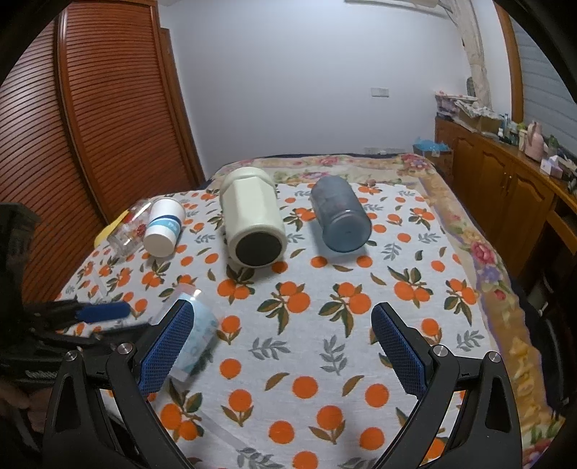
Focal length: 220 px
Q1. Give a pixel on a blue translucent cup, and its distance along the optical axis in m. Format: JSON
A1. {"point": [341, 215], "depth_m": 0.25}

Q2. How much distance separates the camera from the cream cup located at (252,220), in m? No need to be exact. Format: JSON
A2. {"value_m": 0.24}

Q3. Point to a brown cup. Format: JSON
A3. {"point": null}

